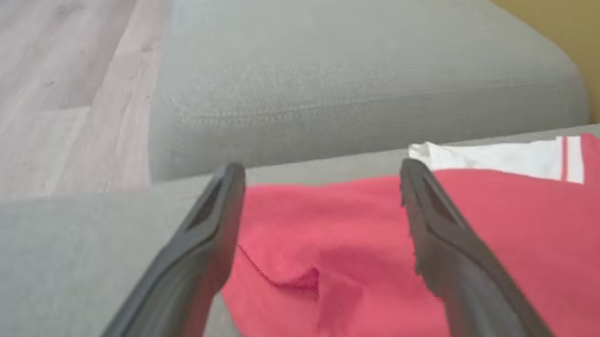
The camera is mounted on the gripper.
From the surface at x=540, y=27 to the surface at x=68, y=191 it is 909mm.
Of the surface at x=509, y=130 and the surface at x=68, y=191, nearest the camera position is the surface at x=509, y=130.
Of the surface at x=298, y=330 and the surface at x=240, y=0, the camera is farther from the surface at x=240, y=0.
